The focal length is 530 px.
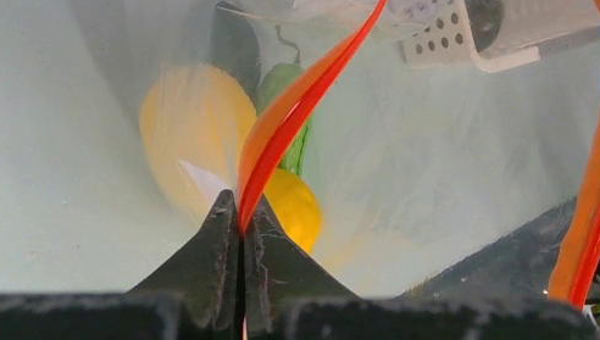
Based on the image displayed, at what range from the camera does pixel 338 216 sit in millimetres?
426

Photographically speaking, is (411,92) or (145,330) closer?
(145,330)

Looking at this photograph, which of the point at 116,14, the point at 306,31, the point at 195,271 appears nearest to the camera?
the point at 195,271

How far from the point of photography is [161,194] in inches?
14.18

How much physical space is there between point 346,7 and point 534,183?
25.5 cm

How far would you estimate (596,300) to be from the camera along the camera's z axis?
541 mm

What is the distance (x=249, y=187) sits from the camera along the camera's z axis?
121 millimetres

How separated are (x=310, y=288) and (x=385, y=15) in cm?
38.1

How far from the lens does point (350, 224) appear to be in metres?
0.432

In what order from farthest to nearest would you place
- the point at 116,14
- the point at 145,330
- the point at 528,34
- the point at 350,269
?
1. the point at 528,34
2. the point at 350,269
3. the point at 116,14
4. the point at 145,330

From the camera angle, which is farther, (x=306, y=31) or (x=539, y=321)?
(x=306, y=31)

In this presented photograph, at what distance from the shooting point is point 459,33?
1.243ft

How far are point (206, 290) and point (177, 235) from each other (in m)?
0.297

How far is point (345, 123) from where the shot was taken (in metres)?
0.425

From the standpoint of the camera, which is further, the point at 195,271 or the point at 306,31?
the point at 306,31

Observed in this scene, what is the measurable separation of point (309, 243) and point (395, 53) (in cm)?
19.8

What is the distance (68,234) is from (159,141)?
8.4 centimetres

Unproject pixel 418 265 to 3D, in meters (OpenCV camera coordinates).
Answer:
(0.100, 0.080, 0.465)

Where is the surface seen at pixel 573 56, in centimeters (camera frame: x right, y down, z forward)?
(27.1, -11.4, 54.1)

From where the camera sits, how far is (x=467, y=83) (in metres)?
0.481

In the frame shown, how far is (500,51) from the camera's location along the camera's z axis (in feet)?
1.383

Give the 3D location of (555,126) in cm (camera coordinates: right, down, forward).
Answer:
(24.7, -4.4, 53.2)

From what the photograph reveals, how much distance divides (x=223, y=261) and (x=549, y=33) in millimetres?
478
